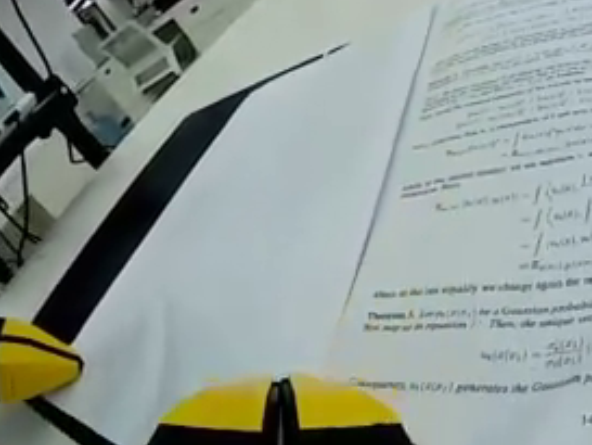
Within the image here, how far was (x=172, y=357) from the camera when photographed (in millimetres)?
176

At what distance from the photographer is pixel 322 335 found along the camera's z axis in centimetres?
13.9

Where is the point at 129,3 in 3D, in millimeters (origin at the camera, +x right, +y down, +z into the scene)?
(-2008, -2629, 4824)

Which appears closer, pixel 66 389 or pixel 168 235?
pixel 66 389

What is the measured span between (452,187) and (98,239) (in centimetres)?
29.7

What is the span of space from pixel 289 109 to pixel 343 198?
13.7 cm

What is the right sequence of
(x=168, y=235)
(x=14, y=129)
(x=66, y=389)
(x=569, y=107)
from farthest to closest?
(x=14, y=129)
(x=168, y=235)
(x=66, y=389)
(x=569, y=107)

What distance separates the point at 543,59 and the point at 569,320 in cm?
12.6

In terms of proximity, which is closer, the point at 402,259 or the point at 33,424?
the point at 402,259

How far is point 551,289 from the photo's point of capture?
10.2cm

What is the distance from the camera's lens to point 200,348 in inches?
6.69

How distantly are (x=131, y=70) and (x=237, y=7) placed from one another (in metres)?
1.099

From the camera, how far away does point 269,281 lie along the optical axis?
17.6cm

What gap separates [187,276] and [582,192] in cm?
17.5

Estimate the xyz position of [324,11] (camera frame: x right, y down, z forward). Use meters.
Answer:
(0.034, -0.236, 0.478)

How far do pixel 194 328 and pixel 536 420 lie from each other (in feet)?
0.448

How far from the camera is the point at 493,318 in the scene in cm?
10.7

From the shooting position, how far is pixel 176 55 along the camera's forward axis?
2.941 metres

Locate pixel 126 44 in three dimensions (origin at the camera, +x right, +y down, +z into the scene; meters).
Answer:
(-1.209, -1.265, 2.951)

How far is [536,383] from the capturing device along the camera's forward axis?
8.8 cm

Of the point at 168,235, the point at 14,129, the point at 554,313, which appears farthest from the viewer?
the point at 14,129

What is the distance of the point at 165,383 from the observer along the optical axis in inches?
6.53

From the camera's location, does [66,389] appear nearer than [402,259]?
No
